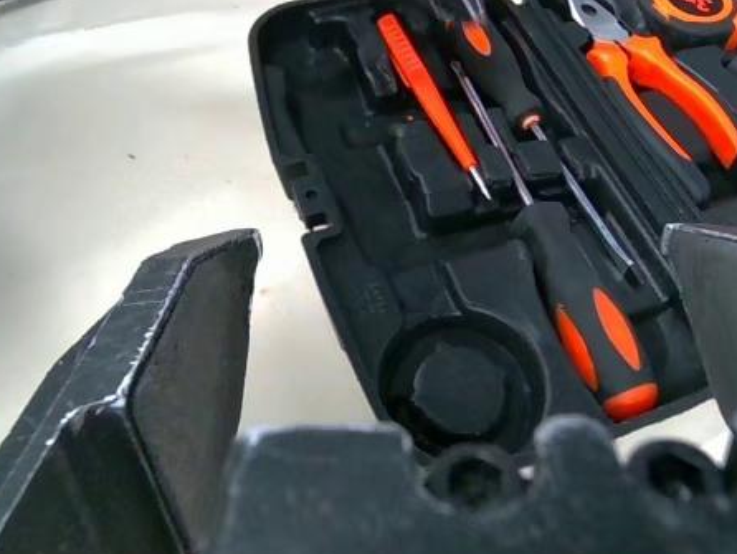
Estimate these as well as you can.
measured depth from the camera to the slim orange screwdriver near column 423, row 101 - 28 cm
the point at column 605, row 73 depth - 29 cm
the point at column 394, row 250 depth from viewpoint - 25 cm
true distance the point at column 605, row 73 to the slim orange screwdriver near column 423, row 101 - 9 cm
